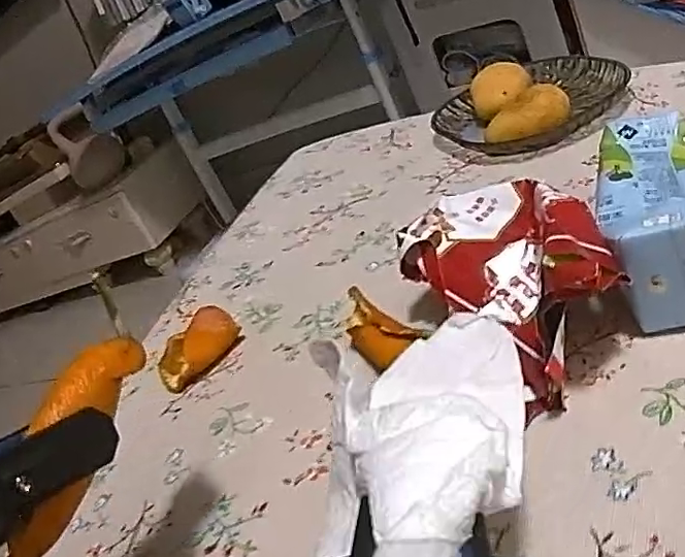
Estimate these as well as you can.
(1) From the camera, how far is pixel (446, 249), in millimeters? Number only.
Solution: 276
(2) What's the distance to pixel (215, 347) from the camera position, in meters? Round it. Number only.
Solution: 0.34
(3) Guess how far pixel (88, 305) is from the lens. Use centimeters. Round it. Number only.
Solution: 191
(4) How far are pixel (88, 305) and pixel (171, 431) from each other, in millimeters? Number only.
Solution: 1758
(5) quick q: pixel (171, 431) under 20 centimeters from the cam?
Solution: no
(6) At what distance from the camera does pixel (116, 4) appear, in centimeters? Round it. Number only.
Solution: 149
